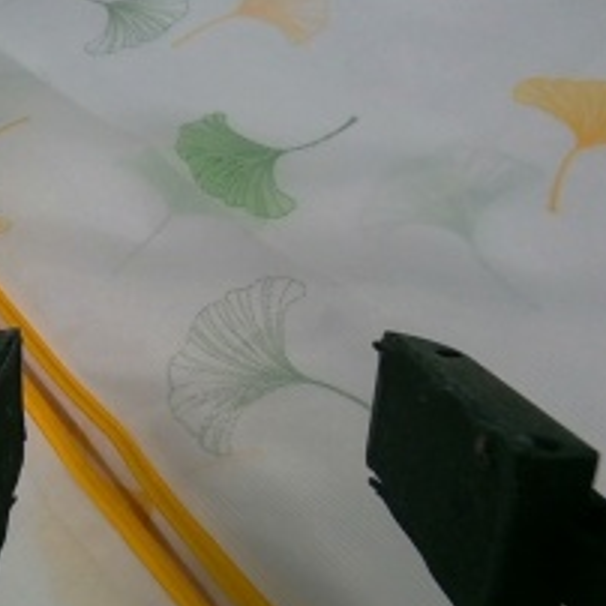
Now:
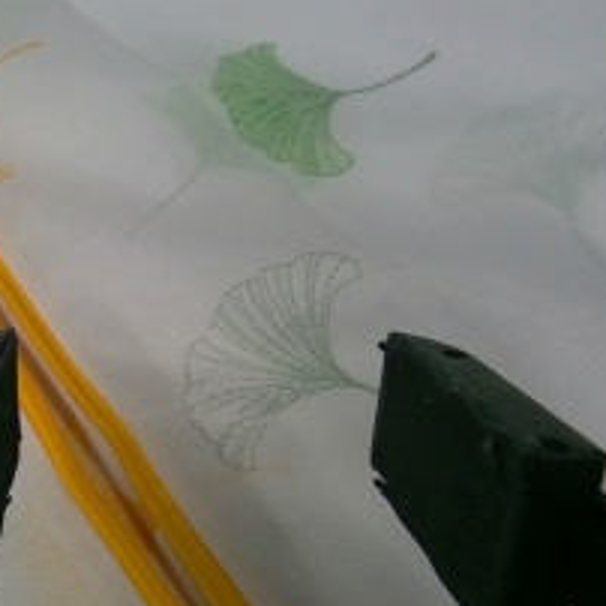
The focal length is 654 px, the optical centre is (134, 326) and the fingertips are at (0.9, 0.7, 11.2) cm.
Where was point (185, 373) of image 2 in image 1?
[168, 380]
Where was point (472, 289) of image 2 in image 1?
[397, 301]
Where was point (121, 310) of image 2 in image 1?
[111, 332]
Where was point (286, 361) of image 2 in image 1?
[251, 366]
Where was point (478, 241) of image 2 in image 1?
[399, 263]
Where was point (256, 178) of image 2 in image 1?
[216, 221]
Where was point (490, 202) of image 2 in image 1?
[406, 232]
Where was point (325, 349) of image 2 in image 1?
[281, 354]
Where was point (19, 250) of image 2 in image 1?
[21, 289]
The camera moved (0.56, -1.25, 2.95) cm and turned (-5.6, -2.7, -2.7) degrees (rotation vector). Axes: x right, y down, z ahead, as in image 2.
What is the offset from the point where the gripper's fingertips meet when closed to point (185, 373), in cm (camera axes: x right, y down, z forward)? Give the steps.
In image 1: (168, 380)
Lens distortion: small
Corrected for the turn = (168, 380) rotated by (5.6, 2.7, 2.7) degrees = (198, 318)
Parallax in y = 318 - 373 = -55 px
Pixels from centre = 318 - 326 = -8 px
Depth = (focal length * move down - pixels from centre * move ahead) / parallax = (654 * (-1.25) - (-8) * 2.95) / (-55) = (-817.5 - (-23.6)) / (-55) = -793.9 / (-55) = 14.4 cm
Right of the camera = (x - centre x) * depth / focal length = (185 - 134) * 14.4 / 654 = 1.1 cm
Down from the camera = (y - centre y) * depth / focal length = (373 - 326) * 14.4 / 654 = 1.0 cm
Offset = (right, down, depth) - fingertips = (1.1, 1.0, 14.4) - (0.9, 0.7, 11.2) = (0.2, 0.3, 3.2) cm
Between the fingers? no
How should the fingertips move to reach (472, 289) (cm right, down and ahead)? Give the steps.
In image 1: (397, 301)
Lens distortion: small
Corrected for the turn = (397, 301) rotated by (5.6, 2.7, 2.7) degrees = (438, 249)
Parallax in y = 249 - 289 = -40 px
Pixels from centre = 249 - 326 = -77 px
Depth = (focal length * move down - pixels from centre * move ahead) / parallax = (654 * (-1.25) - (-77) * 2.95) / (-40) = (-817.5 - (-227.15)) / (-40) = -590.35 / (-40) = 14.8 cm
Right of the camera = (x - centre x) * depth / focal length = (472 - 134) * 14.8 / 654 = 7.6 cm
Down from the camera = (y - centre y) * depth / focal length = (289 - 326) * 14.8 / 654 = -0.8 cm
Offset = (right, down, depth) - fingertips = (7.6, -0.8, 14.8) - (0.9, 0.7, 11.2) = (6.7, -1.5, 3.6) cm
Between the fingers? no
